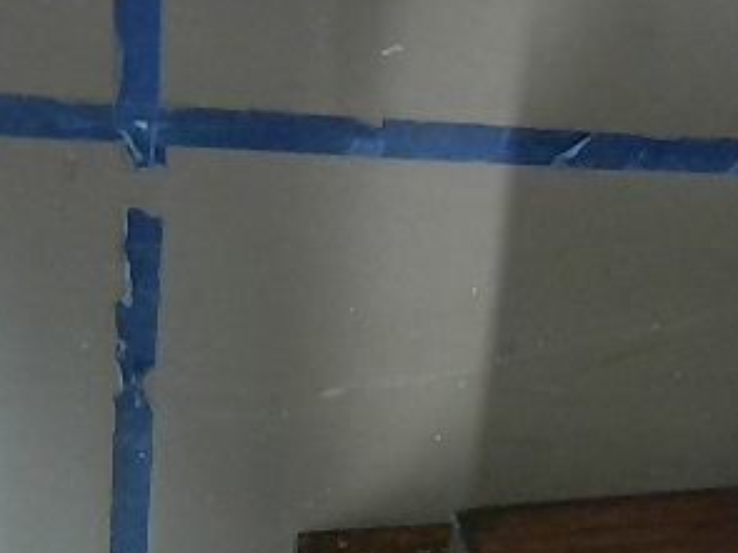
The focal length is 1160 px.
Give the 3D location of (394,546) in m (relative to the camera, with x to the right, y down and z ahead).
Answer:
(0.007, 0.078, 0.333)

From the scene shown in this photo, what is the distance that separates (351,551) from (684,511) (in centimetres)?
11.0

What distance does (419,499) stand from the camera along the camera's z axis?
0.336 m

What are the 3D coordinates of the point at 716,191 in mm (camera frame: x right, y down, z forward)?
(91, -22, 300)

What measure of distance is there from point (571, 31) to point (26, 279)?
143 millimetres

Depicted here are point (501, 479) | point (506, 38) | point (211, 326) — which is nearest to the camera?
point (506, 38)

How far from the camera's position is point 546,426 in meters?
0.330

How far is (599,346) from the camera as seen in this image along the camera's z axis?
1.047 feet

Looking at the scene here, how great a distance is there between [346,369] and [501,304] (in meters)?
0.045

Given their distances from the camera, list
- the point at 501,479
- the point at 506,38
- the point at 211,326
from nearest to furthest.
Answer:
the point at 506,38 < the point at 211,326 < the point at 501,479

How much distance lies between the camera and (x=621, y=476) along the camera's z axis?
34.3 cm

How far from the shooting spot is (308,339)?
11.93 inches

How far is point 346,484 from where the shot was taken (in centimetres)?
32.9

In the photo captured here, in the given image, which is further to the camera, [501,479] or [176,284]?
[501,479]

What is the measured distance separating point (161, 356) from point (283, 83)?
0.079 metres

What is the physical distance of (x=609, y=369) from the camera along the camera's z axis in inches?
12.71

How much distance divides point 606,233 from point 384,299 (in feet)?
0.200

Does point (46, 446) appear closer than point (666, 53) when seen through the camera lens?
No

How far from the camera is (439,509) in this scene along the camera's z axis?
0.339 meters

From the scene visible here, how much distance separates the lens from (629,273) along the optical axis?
0.309 metres

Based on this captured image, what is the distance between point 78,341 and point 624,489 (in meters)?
0.166

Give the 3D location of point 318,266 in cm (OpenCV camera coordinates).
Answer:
(-1.3, -0.3, 29.3)

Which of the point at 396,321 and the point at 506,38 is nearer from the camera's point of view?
the point at 506,38
